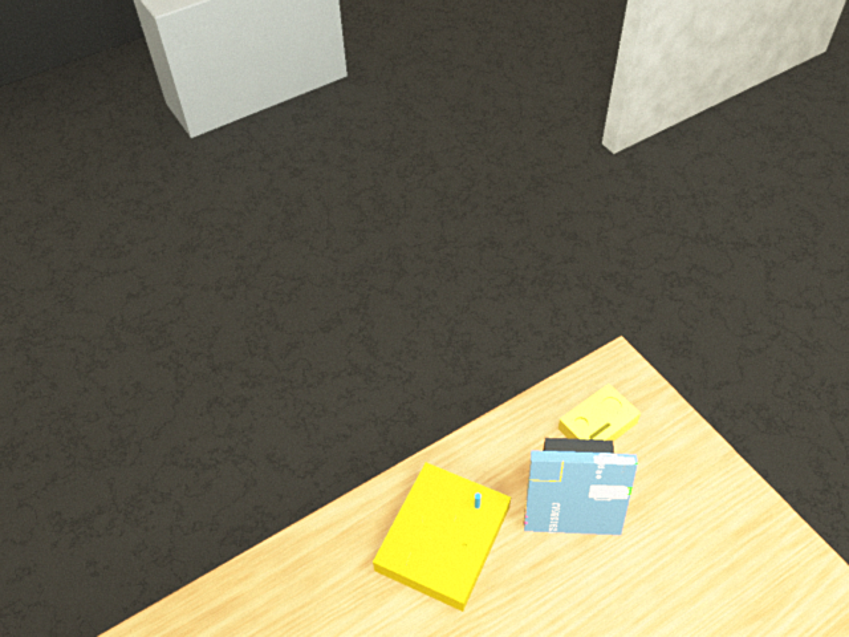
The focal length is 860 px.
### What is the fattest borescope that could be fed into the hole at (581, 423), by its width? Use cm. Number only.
2

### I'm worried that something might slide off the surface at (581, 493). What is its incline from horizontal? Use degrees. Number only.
79

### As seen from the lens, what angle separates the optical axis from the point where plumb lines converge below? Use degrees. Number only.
38

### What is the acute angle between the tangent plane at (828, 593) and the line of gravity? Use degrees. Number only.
90

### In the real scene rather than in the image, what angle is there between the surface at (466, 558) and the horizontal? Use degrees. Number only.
0

